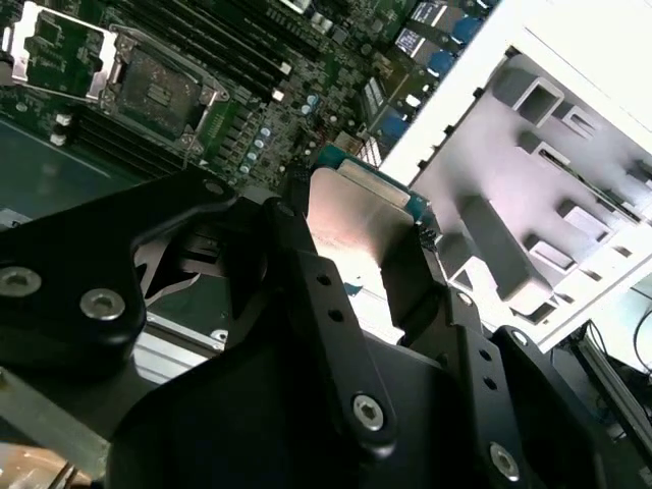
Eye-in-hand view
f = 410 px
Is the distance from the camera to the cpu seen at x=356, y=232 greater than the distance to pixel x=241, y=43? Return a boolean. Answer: false
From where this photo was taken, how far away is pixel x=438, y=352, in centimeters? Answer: 10.0 cm
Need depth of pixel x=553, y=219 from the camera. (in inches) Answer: 16.3 in
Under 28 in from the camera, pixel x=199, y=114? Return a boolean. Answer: true
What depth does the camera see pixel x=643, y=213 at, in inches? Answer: 16.4 in
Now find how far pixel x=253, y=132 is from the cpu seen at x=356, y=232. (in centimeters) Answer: 24.2 cm
